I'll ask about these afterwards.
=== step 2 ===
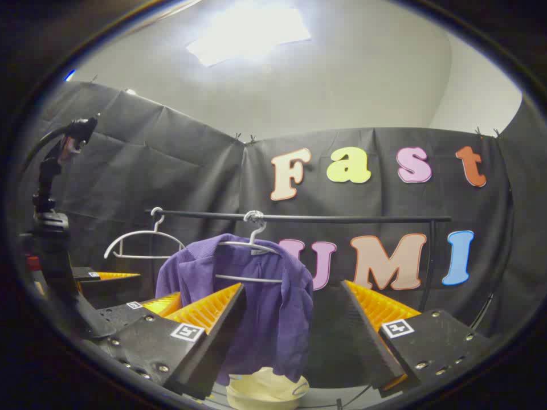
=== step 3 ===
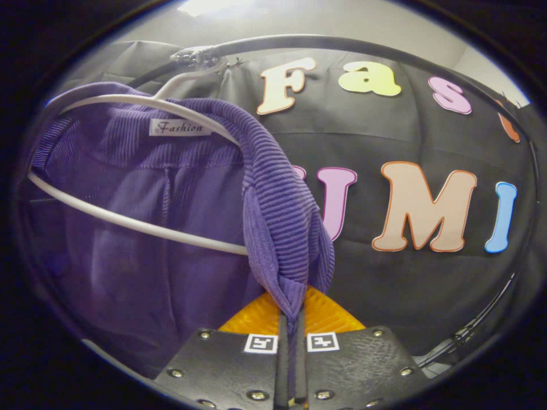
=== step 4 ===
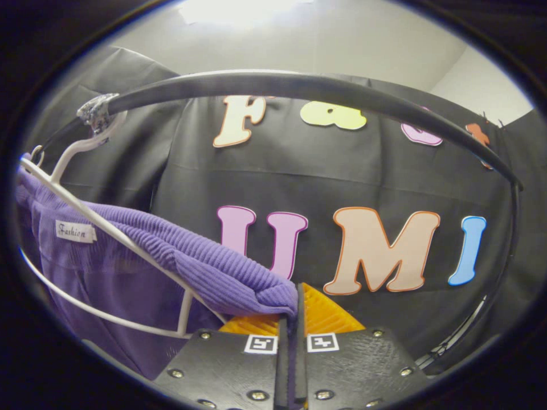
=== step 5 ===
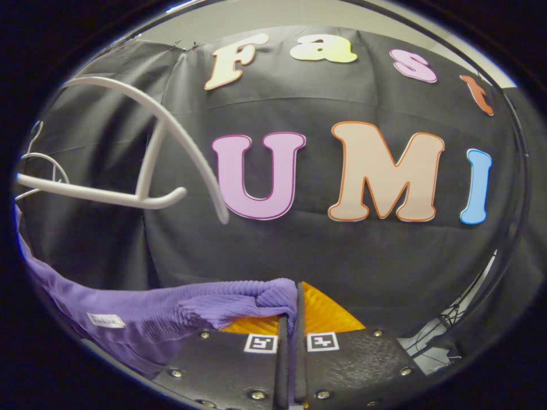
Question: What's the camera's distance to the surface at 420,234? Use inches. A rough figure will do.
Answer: Roughly 16 inches.

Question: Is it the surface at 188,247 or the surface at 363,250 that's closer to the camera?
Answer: It looks like the surface at 363,250 is nearer.

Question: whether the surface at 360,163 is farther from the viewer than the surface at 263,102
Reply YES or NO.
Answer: NO

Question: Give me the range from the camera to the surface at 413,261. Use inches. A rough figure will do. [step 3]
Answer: Maybe 16 inches.

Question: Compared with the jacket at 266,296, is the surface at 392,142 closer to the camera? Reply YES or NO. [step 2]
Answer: NO

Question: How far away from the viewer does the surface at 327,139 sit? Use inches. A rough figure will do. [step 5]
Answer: Its depth is about 17 inches.

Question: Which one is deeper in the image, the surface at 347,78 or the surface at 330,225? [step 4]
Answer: It's the surface at 347,78.

